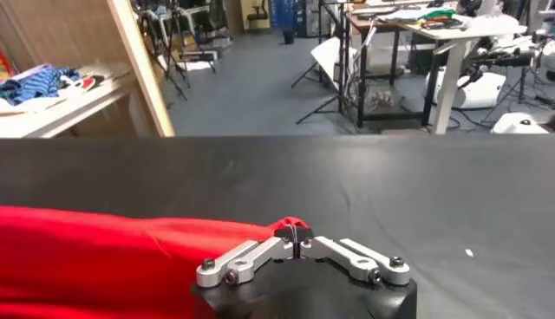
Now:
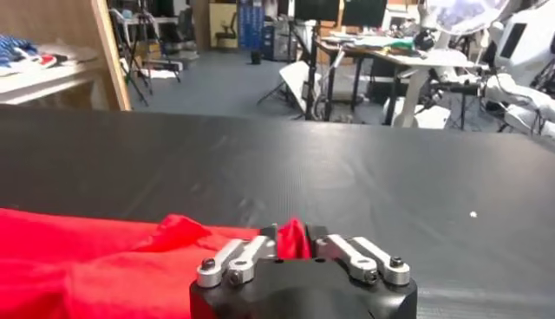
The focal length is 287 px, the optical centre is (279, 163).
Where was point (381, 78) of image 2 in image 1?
[424, 45]
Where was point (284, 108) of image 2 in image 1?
[317, 90]
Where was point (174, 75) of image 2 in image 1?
[209, 66]
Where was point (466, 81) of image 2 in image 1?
[517, 50]
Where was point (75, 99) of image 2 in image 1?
[117, 111]
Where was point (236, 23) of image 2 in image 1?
[267, 2]
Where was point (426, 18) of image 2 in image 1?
out of view
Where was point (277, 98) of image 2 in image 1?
[310, 79]
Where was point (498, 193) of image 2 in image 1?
[509, 223]
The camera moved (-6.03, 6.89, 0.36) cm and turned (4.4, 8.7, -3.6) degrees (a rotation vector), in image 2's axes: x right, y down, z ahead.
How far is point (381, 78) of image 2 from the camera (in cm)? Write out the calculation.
In image 1: (424, 45)
Lens distortion: small
Without the rotation = (424, 45) rotated by (-4.4, -8.7, 3.6) degrees = (376, 84)
Shift in y = 84 − 78 = 6 px, too small to triangulate
Depth by eye ≈ 355.5 cm
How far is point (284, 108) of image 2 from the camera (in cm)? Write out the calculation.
In image 1: (317, 90)
Lens distortion: small
Without the rotation = (317, 90) rotated by (-4.4, -8.7, 3.6) degrees = (277, 115)
Shift in x = 277 − 284 = -7 px, too small to triangulate
Depth by eye ≈ 315.3 cm
